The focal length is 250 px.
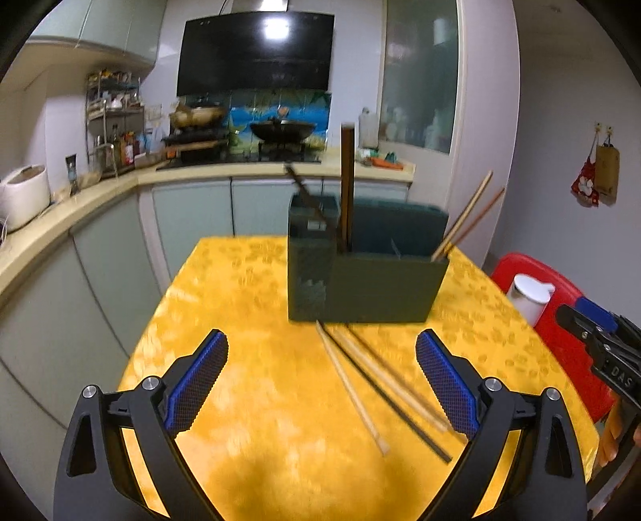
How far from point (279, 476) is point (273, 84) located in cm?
145.9

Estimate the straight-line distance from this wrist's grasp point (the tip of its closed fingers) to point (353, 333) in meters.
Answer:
0.21

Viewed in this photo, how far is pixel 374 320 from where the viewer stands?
13.38 inches

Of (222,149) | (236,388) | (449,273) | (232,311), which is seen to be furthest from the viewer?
(222,149)

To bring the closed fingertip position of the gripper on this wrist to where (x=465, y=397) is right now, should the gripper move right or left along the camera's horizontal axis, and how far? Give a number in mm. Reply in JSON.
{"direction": "right", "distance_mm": 50}

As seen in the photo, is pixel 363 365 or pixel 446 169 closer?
pixel 363 365

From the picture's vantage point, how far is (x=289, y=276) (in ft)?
1.00

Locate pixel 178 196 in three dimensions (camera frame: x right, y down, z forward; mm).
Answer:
(-584, -288, 870)

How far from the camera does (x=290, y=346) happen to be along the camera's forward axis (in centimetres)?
30.3

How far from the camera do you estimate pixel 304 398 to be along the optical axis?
240mm

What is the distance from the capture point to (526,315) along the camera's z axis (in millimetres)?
479

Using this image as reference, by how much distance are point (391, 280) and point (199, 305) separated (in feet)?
0.94

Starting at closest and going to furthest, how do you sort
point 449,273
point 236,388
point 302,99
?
1. point 236,388
2. point 449,273
3. point 302,99

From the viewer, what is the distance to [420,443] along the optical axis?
19.0 centimetres

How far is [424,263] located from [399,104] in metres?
1.15

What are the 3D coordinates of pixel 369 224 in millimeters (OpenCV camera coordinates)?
(63, -53, 308)

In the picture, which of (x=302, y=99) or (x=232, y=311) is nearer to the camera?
(x=232, y=311)

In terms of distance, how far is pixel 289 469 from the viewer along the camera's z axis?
0.551ft

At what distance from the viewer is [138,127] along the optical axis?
1019 mm

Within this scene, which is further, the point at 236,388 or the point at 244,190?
the point at 244,190

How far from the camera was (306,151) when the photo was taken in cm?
124.5

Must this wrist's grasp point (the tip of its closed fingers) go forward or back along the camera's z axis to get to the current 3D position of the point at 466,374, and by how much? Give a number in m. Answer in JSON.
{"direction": "back", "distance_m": 0.056}

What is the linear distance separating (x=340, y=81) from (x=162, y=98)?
1098 millimetres

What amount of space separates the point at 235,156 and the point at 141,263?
0.66 m

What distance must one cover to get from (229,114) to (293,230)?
4.381ft

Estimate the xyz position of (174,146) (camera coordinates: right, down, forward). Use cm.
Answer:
(-64.7, -53.1, 86.4)

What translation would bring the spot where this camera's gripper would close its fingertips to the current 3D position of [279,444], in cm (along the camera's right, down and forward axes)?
(-3.9, 13.6, 5.9)
